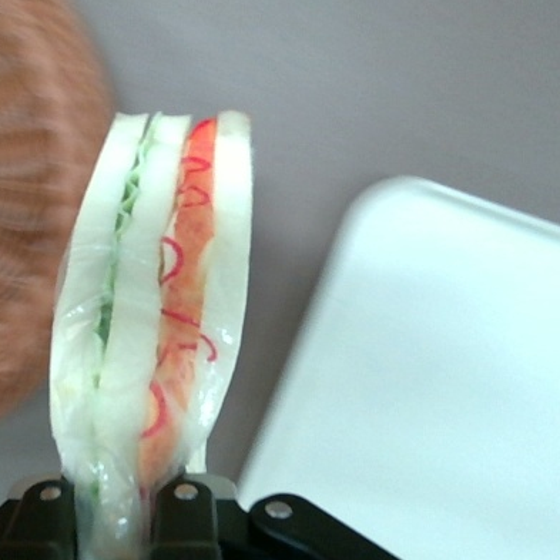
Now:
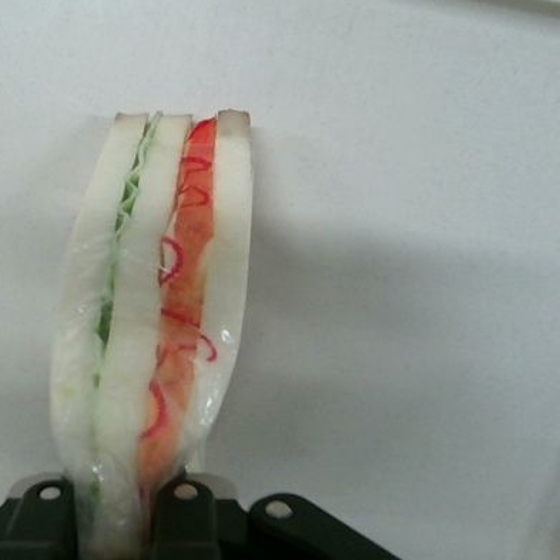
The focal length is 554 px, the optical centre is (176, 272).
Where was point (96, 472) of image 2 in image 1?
moved
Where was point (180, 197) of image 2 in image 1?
moved
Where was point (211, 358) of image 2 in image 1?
moved
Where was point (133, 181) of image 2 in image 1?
moved
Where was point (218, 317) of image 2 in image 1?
moved
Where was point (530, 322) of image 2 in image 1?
out of view
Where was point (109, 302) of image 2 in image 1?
moved
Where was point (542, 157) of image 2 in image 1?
out of view
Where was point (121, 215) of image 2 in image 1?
moved
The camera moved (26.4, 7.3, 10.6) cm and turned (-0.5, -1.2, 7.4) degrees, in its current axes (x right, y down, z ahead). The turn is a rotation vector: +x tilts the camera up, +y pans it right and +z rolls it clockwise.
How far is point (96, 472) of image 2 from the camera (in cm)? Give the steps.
Same point in image 1: it moved, so can't triangulate
Estimated depth ≈ 12.6 cm
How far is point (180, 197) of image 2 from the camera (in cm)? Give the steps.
Same point in image 1: it moved, so can't triangulate
Estimated depth ≈ 15.4 cm
